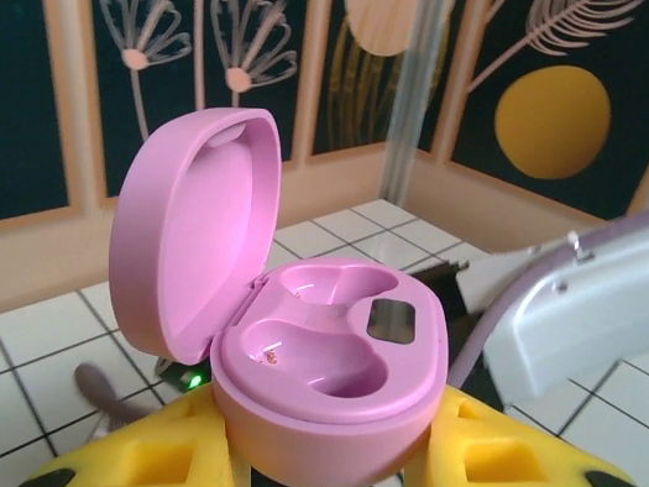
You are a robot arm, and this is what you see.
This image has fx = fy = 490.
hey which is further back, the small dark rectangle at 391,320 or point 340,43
point 340,43

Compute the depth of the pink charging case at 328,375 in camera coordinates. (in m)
0.083

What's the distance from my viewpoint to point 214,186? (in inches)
4.0

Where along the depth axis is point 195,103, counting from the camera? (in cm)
63.0

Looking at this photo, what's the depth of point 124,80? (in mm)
552

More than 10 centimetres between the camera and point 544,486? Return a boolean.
false

